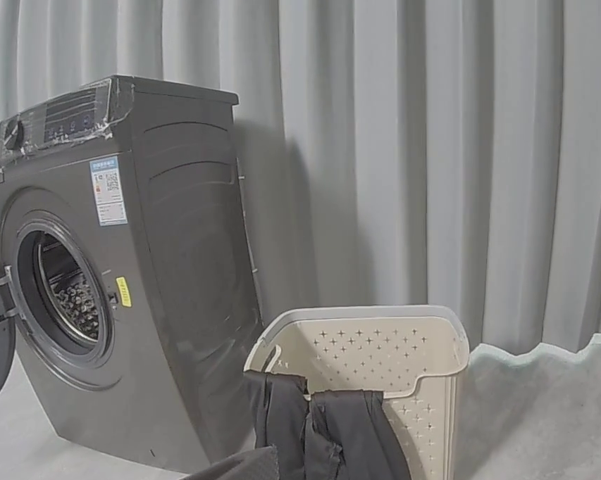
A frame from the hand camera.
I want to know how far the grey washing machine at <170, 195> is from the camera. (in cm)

The grey washing machine at <170, 195> sits about 72.9 centimeters away.

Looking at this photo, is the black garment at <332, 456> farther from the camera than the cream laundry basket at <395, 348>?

No.

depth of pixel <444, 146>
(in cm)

93.9 centimeters or so.

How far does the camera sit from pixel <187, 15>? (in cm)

Roughly 105.8 centimeters from the viewpoint.

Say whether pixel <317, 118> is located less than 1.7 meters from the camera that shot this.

Yes.

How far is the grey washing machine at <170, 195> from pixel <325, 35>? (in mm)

Somewhere around 607 millimeters.

